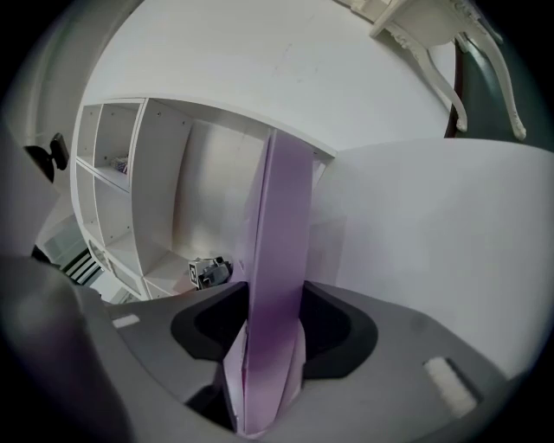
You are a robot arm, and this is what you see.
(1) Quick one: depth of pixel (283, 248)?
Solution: roughly 89mm
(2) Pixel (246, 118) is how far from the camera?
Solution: roughly 232mm
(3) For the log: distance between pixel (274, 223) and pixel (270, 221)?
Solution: roughly 3mm
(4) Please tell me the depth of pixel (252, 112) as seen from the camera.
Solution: roughly 217mm
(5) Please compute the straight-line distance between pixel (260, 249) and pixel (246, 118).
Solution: roughly 279mm
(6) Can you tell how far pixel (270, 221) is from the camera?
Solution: roughly 86mm
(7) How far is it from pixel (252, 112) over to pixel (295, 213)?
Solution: roughly 254mm
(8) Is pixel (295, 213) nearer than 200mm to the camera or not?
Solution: yes
